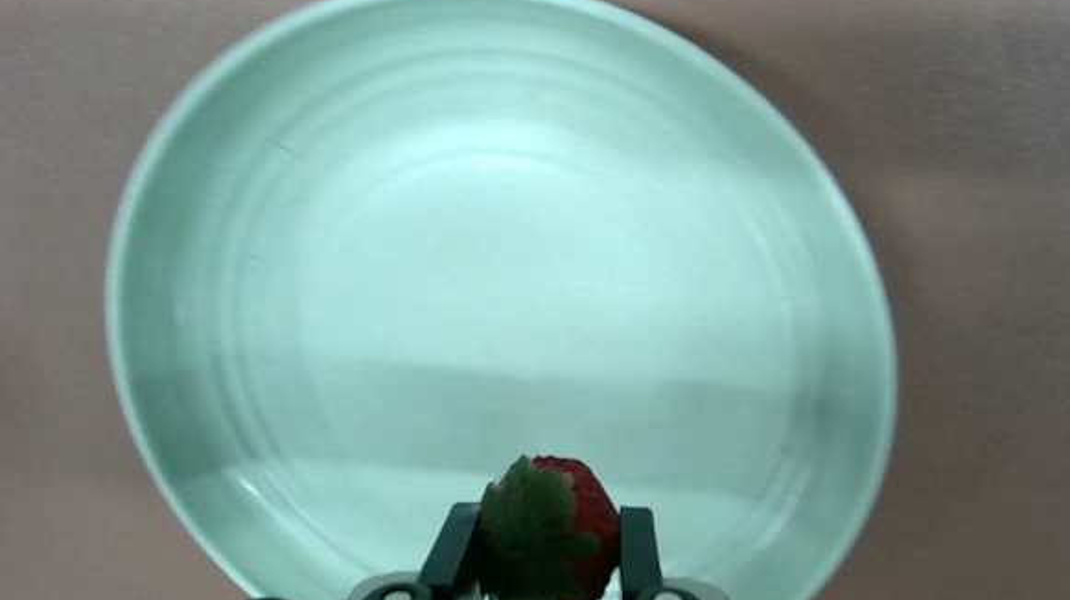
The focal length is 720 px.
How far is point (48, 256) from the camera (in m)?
0.209
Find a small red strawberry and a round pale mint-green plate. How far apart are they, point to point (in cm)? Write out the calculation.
Small red strawberry: at (553, 530), depth ≈ 14.1 cm
Round pale mint-green plate: at (277, 315), depth ≈ 19.9 cm
Offset across the image ≈ 9.1 cm
Depth offset = 19.9 - 14.1 = 5.8 cm
Distance = sqrt(offset across the image^2 + depth offset^2) = sqrt(9.1^2 + 5.8^2) = 10.8 cm
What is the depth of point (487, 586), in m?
0.147
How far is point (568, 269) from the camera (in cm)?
18.6
